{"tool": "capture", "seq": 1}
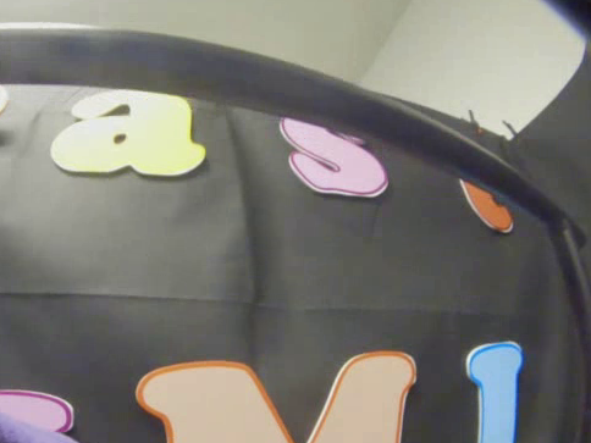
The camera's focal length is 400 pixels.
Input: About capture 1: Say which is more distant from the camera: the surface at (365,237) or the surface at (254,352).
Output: The surface at (365,237).
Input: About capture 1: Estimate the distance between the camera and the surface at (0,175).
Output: Roughly 0.456 m.
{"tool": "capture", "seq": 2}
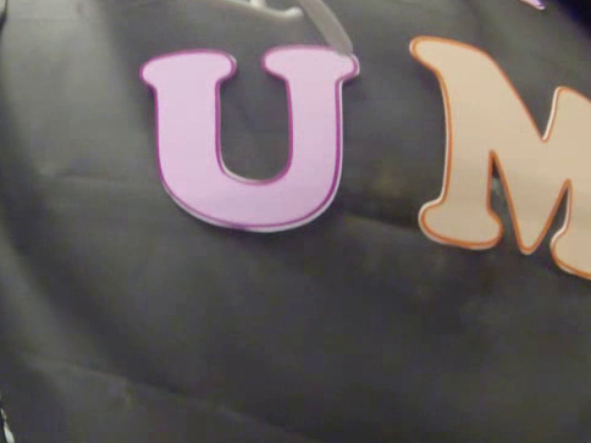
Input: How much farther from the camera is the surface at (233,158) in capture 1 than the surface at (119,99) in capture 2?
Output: 0.096 m.
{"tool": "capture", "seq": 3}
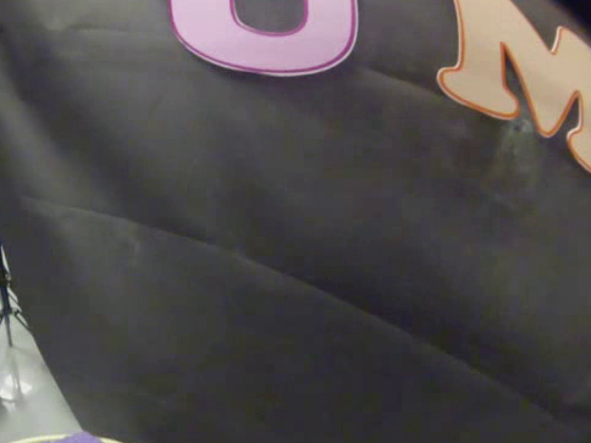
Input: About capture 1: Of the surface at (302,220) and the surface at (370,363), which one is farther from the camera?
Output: The surface at (302,220).
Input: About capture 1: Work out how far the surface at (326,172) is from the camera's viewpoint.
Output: Roughly 0.706 m.
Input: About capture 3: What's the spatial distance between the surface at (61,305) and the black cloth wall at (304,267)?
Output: Roughly 0.417 m.
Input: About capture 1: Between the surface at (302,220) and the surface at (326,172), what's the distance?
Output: Roughly 0.155 m.
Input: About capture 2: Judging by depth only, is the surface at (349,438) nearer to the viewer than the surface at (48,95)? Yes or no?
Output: Yes.
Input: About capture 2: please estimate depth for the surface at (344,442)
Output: Roughly 0.458 m.
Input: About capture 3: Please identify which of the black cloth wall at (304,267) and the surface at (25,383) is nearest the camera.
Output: The black cloth wall at (304,267).
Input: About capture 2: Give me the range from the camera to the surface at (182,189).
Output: Roughly 0.513 m.
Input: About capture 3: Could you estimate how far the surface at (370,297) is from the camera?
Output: Roughly 0.512 m.
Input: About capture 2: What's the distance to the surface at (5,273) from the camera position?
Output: Roughly 0.501 m.
